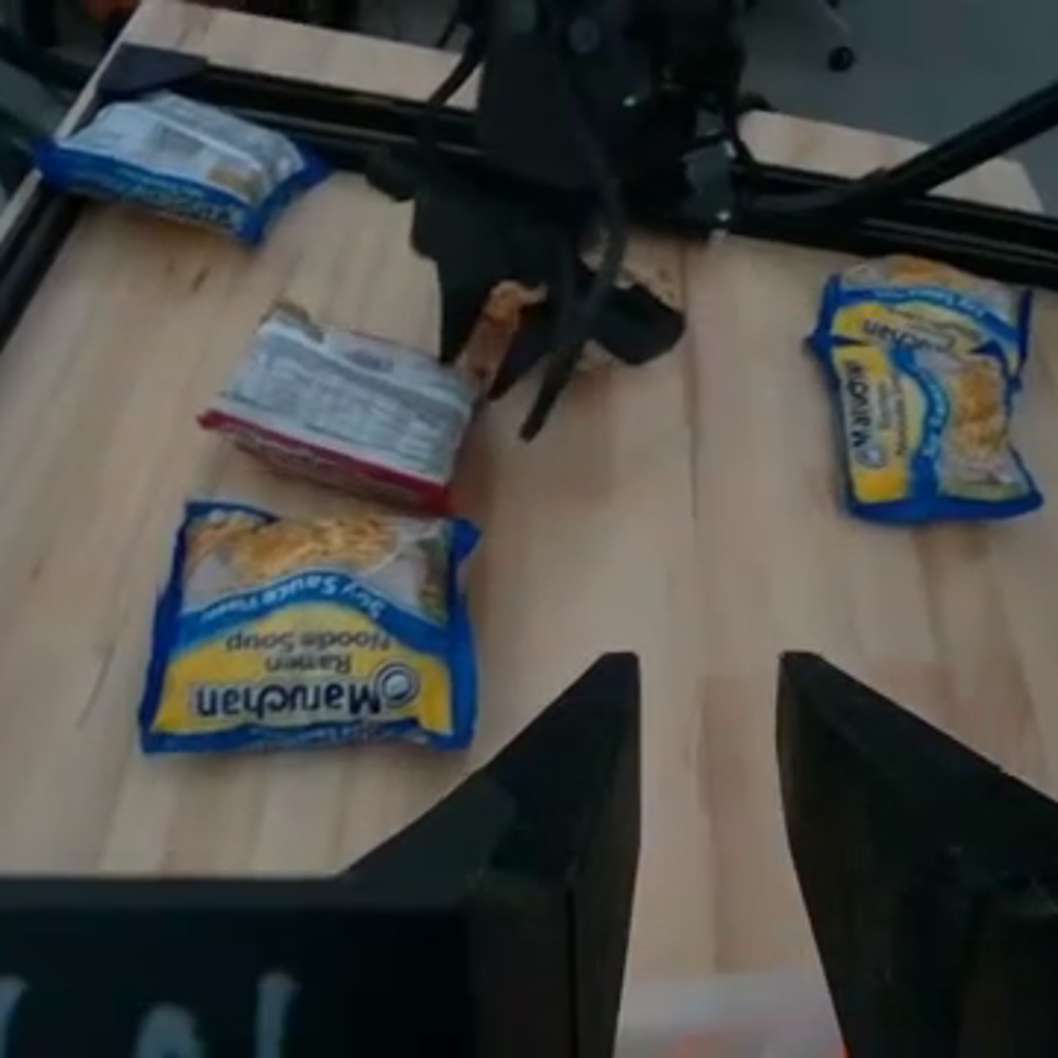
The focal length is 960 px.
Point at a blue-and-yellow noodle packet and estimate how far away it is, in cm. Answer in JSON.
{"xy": [315, 645], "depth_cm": 40.9}
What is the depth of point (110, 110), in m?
0.57
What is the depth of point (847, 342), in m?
0.64
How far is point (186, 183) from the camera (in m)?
0.56
